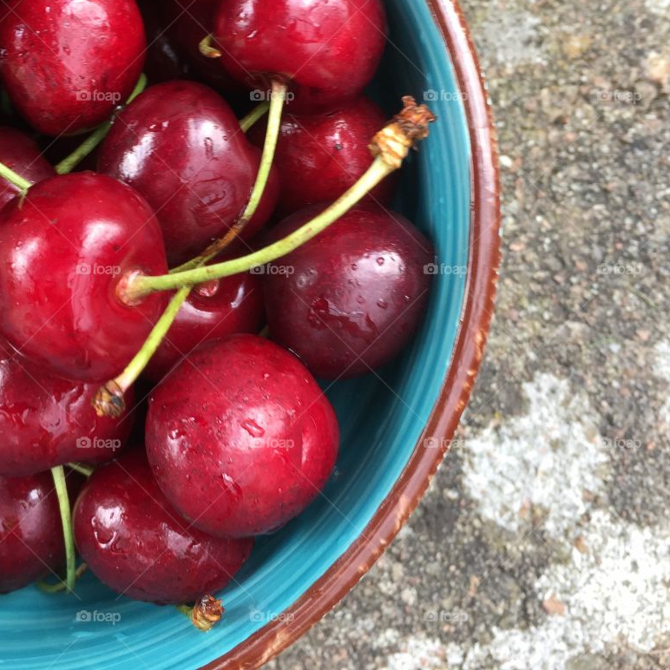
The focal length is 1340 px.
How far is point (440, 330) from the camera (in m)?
0.18
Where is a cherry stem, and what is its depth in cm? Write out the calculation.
Position in the image: (167, 320)
Edge pixels: (107, 414), (286, 88)
Apparent span = √((286 - 107)² + (414 - 88)²) = 372 px
Actual span ≈ 4.5 cm
Distance from the camera = focal length · actual span / apparent span = 1340 · 4.5 / 372 = 16.2 cm
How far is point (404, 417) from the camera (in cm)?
17.8
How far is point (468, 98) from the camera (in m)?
0.17
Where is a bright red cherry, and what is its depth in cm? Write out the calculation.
Position in the image: (72, 273)
Edge pixels: (72, 377), (74, 173)
Apparent span = √((74 - 72)² + (377 - 173)²) = 204 px
Actual span ≈ 2.4 cm
Distance from the camera = focal length · actual span / apparent span = 1340 · 2.4 / 204 = 15.8 cm
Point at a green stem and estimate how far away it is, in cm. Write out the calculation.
Position in the image: (266, 252)
Edge pixels: (128, 299), (390, 169)
Apparent span = √((390 - 128)² + (299 - 169)²) = 292 px
Actual span ≈ 3.5 cm
Distance from the camera = focal length · actual span / apparent span = 1340 · 3.5 / 292 = 16.1 cm
